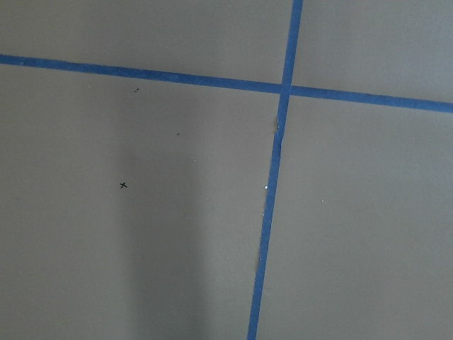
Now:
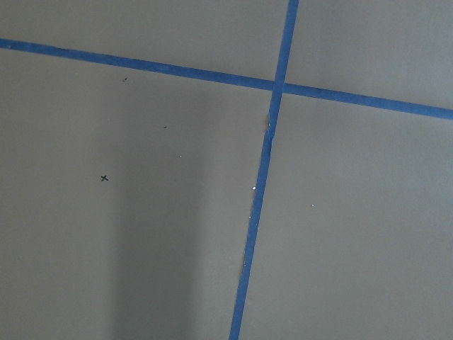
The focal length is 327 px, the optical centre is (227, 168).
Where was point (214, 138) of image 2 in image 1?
[225, 142]
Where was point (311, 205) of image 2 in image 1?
[321, 201]
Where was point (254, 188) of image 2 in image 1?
[266, 187]
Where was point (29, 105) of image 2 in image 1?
[46, 119]
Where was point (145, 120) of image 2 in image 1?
[159, 128]
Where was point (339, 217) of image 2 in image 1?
[347, 210]
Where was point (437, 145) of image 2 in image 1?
[439, 138]
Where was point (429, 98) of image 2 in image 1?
[431, 93]
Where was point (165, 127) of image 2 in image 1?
[178, 133]
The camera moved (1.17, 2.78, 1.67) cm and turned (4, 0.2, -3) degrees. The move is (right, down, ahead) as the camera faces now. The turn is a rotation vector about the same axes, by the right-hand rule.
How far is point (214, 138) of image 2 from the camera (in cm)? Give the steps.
In image 1: (225, 142)
Lens distortion: small
With the camera's turn undone = (225, 142) rotated by (-4, -0.2, 3) degrees = (225, 165)
Shift in y = 165 − 138 = 27 px
Pixels from centre = 165 − 168 = -3 px
Depth = (focal length × move down − pixels from centre × move ahead) / shift = (327 × 2.78 − (-3) × 1.67) / 27 = (909.06 − (-5.01)) / 27 = 914.07 / 27 = 33.9 cm
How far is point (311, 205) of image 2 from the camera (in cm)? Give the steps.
In image 1: (321, 201)
Lens distortion: small
With the camera's turn undone = (321, 201) rotated by (-4, -0.2, 3) degrees = (318, 229)
Shift in y = 229 − 205 = 24 px
Pixels from centre = 229 − 168 = 61 px
Depth = (focal length × move down − pixels from centre × move ahead) / shift = (327 × 2.78 − 61 × 1.67) / 24 = (909.06 − 101.87) / 24 = 807.19 / 24 = 33.6 cm
